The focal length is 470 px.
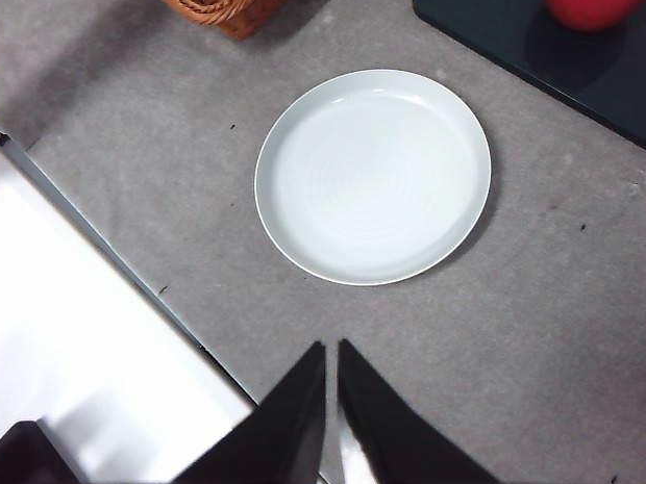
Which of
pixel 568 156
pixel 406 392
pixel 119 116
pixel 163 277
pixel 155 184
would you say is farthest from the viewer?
pixel 119 116

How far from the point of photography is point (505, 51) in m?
0.388

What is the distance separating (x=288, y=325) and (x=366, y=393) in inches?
10.84

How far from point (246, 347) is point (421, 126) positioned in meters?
0.226

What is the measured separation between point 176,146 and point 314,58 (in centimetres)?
15.0

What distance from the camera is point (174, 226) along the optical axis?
41.0 centimetres

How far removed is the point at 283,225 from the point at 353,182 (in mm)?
67

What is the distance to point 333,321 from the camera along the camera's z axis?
14.00 inches

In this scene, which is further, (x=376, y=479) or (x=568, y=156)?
(x=568, y=156)

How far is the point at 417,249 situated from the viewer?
35.3cm

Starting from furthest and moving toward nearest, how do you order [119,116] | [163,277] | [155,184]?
[119,116], [155,184], [163,277]

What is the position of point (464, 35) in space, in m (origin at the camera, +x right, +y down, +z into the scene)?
(0.119, -0.175, 0.398)

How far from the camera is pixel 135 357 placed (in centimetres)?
38.0

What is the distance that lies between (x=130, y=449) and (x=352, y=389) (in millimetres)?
330

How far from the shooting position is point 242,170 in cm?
41.3

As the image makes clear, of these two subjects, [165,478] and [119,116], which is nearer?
[165,478]

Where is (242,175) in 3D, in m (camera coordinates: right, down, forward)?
(-0.071, -0.058, 0.412)

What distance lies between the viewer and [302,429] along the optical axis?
0.082 metres

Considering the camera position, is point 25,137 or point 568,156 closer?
point 568,156

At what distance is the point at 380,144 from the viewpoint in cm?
38.8

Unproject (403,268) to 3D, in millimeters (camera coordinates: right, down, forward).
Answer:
(60, 19, 346)

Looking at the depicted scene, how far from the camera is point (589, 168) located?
0.350 meters

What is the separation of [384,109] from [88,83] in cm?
30.7
